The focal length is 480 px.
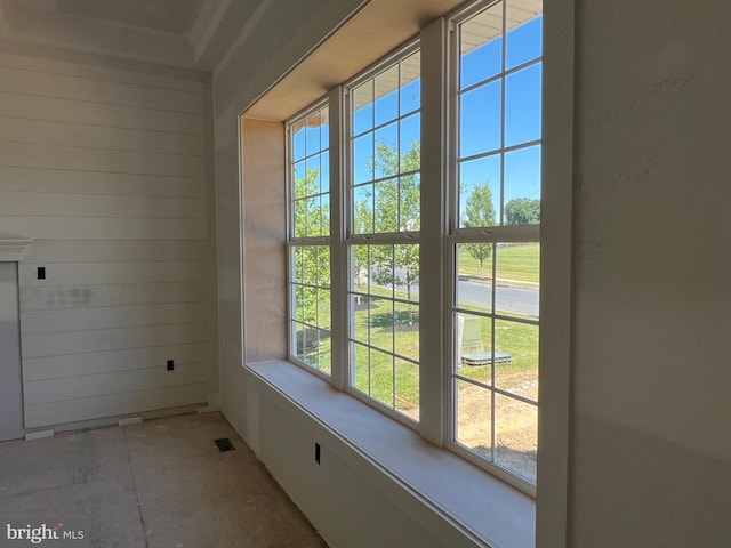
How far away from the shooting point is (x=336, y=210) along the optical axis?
2.75 metres

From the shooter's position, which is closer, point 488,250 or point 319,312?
point 488,250

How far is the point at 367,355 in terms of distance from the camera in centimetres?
258

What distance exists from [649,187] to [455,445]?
133 cm

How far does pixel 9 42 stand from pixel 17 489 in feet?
9.81

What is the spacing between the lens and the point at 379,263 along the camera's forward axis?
8.05 ft

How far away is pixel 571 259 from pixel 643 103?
0.34m

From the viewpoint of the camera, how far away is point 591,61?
3.39 ft

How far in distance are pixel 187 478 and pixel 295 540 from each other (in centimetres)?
98

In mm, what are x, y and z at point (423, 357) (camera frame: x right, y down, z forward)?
(248, 361, 2064)

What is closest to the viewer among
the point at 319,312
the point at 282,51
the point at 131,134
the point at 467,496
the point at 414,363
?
the point at 467,496

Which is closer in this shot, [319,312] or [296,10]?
[296,10]

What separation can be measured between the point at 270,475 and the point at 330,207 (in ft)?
5.65

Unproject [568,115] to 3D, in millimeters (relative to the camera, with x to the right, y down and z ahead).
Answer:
(452, -353, 1071)

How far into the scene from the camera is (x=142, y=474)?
3.04 m

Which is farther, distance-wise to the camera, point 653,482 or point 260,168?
point 260,168

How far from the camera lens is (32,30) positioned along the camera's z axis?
131 inches

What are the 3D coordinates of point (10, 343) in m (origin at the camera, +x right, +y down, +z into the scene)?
(-2.66, 0.52, 3.60)

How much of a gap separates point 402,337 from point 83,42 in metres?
3.22

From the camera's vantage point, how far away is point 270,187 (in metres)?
3.54

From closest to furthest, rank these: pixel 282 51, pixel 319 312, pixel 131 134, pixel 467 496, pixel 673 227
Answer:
pixel 673 227 → pixel 467 496 → pixel 282 51 → pixel 319 312 → pixel 131 134

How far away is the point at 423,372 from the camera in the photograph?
2068mm

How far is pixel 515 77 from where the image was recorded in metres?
1.64
